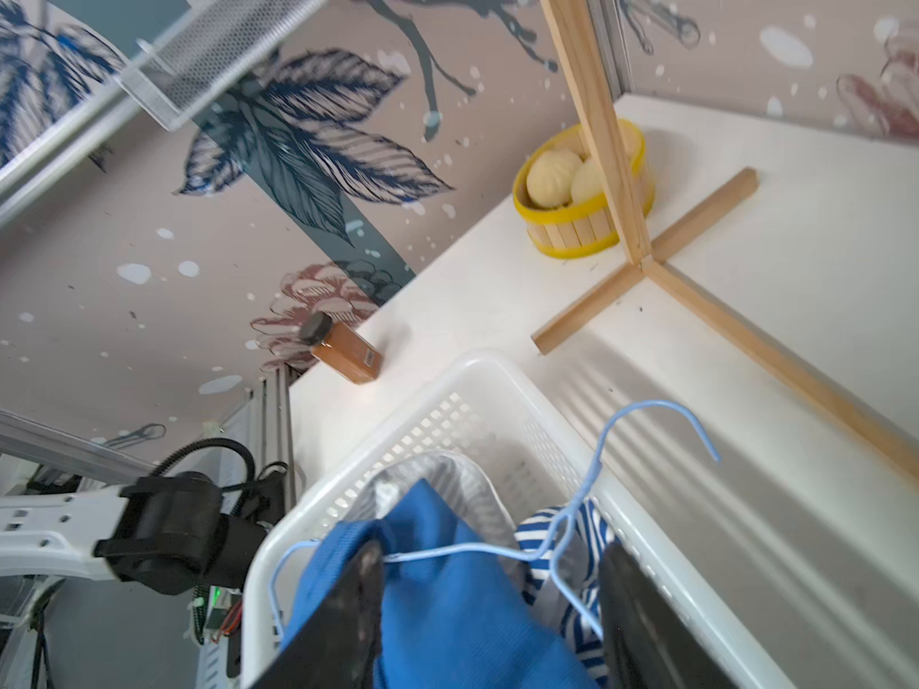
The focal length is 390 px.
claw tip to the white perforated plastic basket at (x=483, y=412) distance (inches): 9
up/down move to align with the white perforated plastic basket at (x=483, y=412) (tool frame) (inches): 4 down
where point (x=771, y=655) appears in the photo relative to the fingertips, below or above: below
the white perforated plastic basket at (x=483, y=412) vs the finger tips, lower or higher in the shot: higher
